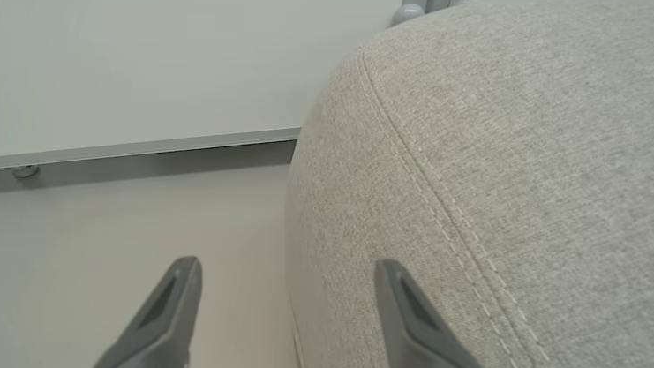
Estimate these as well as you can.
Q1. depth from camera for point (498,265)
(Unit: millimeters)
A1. 149 millimeters

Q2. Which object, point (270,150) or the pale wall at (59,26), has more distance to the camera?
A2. point (270,150)

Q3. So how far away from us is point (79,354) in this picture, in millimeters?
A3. 426 millimeters

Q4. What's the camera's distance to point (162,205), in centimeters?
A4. 59.8 centimeters

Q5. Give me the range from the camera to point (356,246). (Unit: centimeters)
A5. 19.9 centimeters

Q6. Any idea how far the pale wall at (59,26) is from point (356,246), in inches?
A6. 17.8 inches

